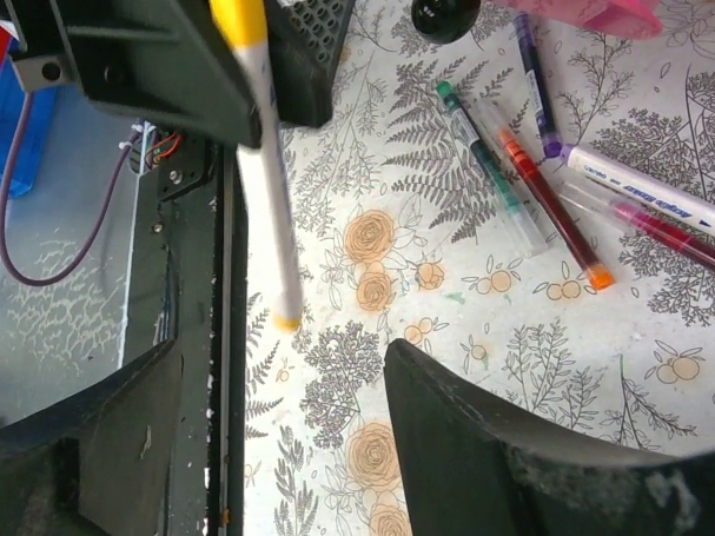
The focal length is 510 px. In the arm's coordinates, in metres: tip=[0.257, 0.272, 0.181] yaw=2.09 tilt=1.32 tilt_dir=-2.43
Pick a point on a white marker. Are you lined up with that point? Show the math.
White marker: pixel (240, 34)
Spot straight below the gripper: (480, 415)
Gap right in the picture ≈ 0.025 m, after correcting for the viewing angle (in raw pixels, the point is left of the landing spot)
Gap up in the picture ≈ 0.065 m
Picture right, in the arm's axes = (cos(yaw), sin(yaw)) = (cos(2.09), sin(2.09)) = (-0.496, 0.868)
Picture up, in the arm's axes = (-sin(yaw), cos(yaw)) = (-0.868, -0.496)
Move = gap right · picture right + gap up · picture up = 0.025 · (-0.496, 0.868) + 0.065 · (-0.868, -0.496) = (-0.069, -0.011) m
Target = tip + move = (0.257, 0.272) + (-0.069, -0.011) = (0.188, 0.261) m
Distance to move = √((-0.069)² + (-0.011)²) = 0.070 m
Lined up (within 0.02 m)? 0.070 ≥ 0.02, so no
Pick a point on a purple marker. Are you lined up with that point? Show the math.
Purple marker: pixel (531, 85)
Spot straight below the gripper: (480, 415)
Gap right in the picture ≈ 0.062 m
Gap up in the picture ≈ 0.191 m
Picture right, in the arm's axes = (cos(yaw), sin(yaw)) = (cos(2.09), sin(2.09)) = (-0.496, 0.868)
Picture up, in the arm's axes = (-sin(yaw), cos(yaw)) = (-0.868, -0.496)
Move = gap right · picture right + gap up · picture up = 0.062 · (-0.496, 0.868) + 0.191 · (-0.868, -0.496) = (-0.197, -0.041) m
Target = tip + move = (0.257, 0.272) + (-0.197, -0.041) = (0.060, 0.231) m
Distance to move = √((-0.197)² + (-0.041)²) = 0.201 m
Lined up (within 0.02 m)? 0.201 ≥ 0.02, so no
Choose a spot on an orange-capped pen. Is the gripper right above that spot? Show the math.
Orange-capped pen: pixel (601, 279)
Spot straight below the gripper: (480, 415)
Gap right in the picture ≈ 0.072 m
Gap up in the picture ≈ 0.059 m
Picture right, in the arm's axes = (cos(yaw), sin(yaw)) = (cos(2.09), sin(2.09)) = (-0.496, 0.868)
Picture up, in the arm's axes = (-sin(yaw), cos(yaw)) = (-0.868, -0.496)
Move = gap right · picture right + gap up · picture up = 0.072 · (-0.496, 0.868) + 0.059 · (-0.868, -0.496) = (-0.087, 0.033) m
Target = tip + move = (0.257, 0.272) + (-0.087, 0.033) = (0.170, 0.305) m
Distance to move = √((-0.087)² + 0.033²) = 0.093 m
Lined up (within 0.02 m)? 0.093 ≥ 0.02, so no
